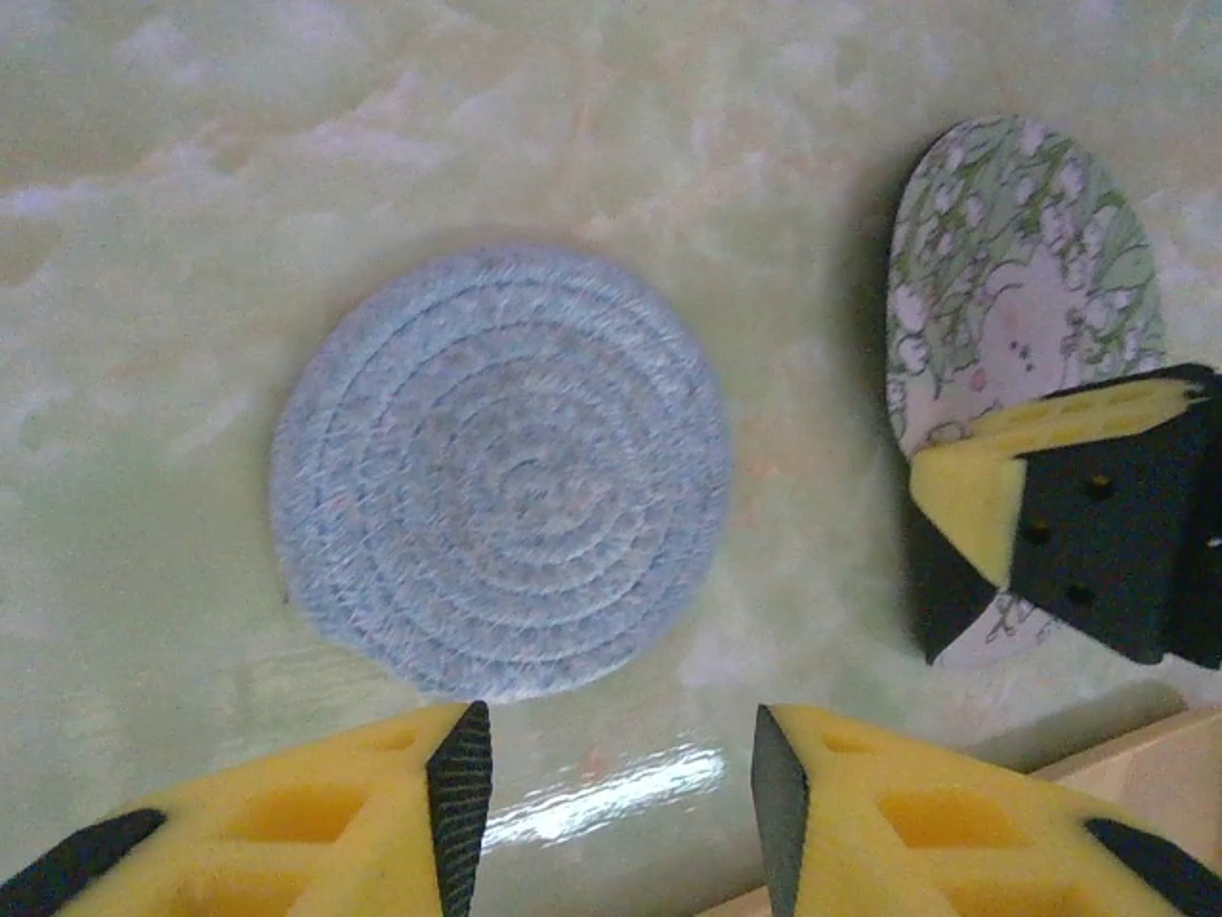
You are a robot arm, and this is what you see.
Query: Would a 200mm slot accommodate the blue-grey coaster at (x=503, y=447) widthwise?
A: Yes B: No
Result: A
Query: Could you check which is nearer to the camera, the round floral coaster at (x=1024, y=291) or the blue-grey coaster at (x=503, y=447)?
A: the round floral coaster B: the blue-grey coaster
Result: B
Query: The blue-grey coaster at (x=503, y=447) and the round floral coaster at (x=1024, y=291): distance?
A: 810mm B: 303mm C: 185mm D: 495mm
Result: C
